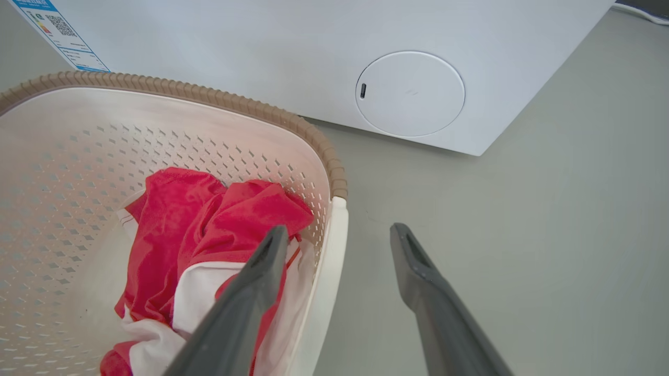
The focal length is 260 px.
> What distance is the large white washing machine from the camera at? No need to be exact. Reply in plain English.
The large white washing machine appears at a camera distance of 227 millimetres.
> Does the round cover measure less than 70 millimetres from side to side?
No.
